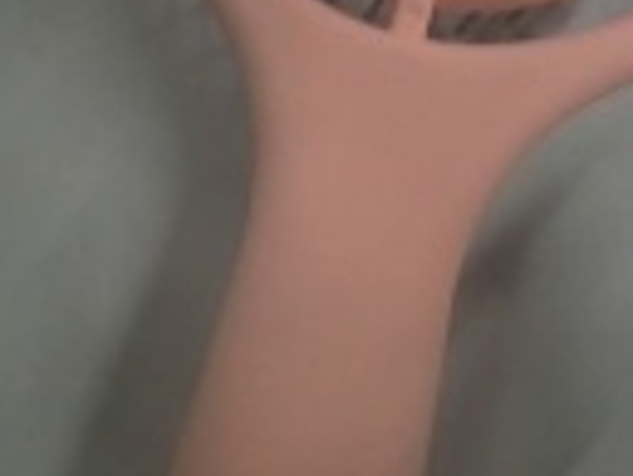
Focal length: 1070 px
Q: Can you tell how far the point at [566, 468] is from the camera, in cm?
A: 12.1 centimeters
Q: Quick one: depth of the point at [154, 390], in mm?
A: 119 millimeters
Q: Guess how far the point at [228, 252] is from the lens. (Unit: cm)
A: 11.9 centimeters
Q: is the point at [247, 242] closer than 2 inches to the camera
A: no
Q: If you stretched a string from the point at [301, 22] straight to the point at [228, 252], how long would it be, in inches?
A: 1.3 inches
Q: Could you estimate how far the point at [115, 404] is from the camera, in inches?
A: 4.7 inches
